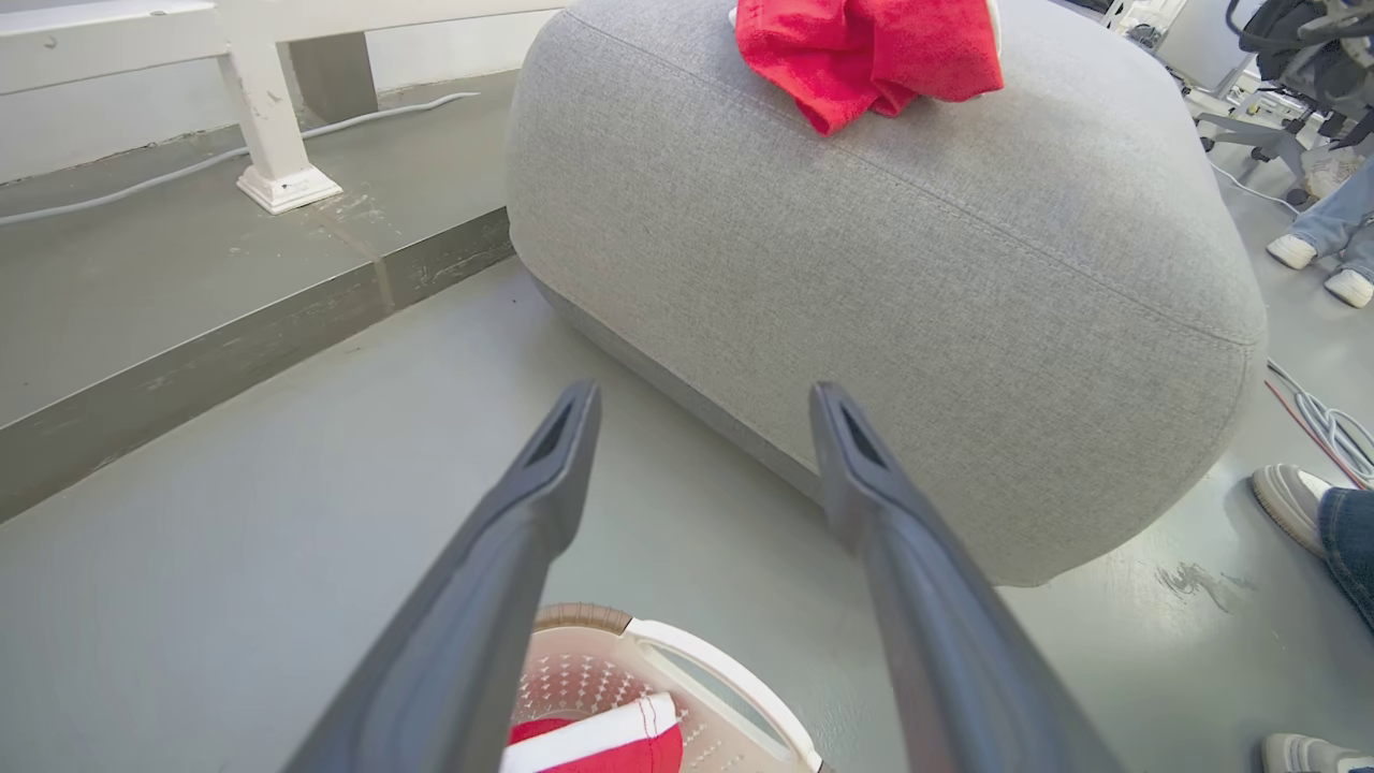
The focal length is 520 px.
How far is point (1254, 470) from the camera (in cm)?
72.3
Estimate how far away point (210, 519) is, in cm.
38.1
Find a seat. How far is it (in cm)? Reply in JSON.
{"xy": [914, 278], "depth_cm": 29.6}
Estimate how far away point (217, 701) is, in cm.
31.1
